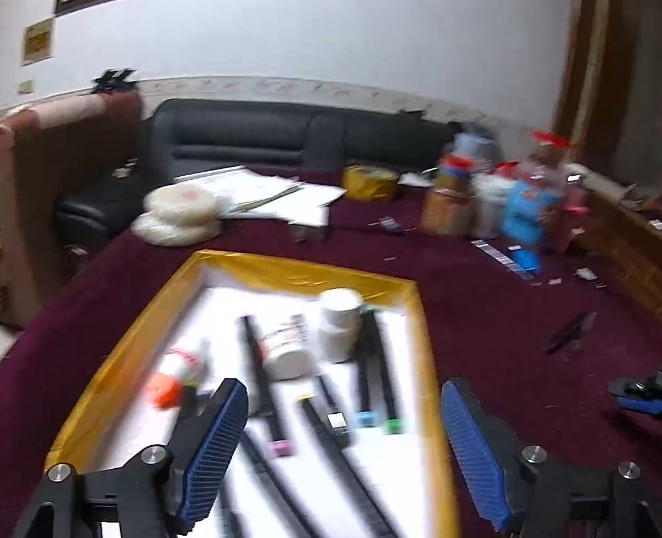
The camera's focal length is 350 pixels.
The point at (95, 123) further away than the maroon-covered worktop at (504, 351)? Return JSON.
=> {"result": true}
Camera-to-shallow yellow-rimmed tray at (421, 374) range (metres)? Return JSON.
=> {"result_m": 0.27}
Find out if the point at (450, 396) is farther than 0.04 metres from the camera
Return JSON.
=> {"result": true}
Is the point at (286, 242) nearer the camera than the point at (488, 362) is? Return JSON.
=> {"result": false}
